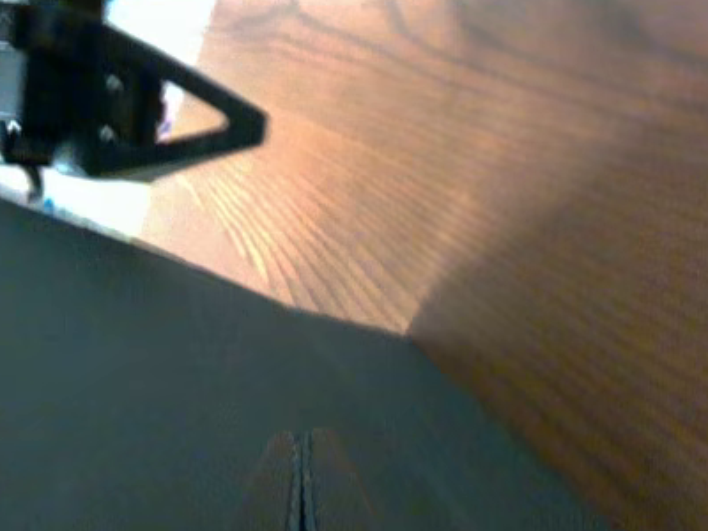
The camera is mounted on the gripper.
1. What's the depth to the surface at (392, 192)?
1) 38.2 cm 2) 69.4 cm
1
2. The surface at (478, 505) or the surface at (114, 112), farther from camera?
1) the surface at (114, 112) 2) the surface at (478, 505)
1
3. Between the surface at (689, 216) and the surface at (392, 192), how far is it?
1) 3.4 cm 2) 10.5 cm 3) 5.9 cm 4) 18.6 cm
4
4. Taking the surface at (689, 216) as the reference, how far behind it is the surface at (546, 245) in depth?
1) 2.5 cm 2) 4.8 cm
2
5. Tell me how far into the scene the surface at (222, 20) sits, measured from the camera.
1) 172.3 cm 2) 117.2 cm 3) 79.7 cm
3
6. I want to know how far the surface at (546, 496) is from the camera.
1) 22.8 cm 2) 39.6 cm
1
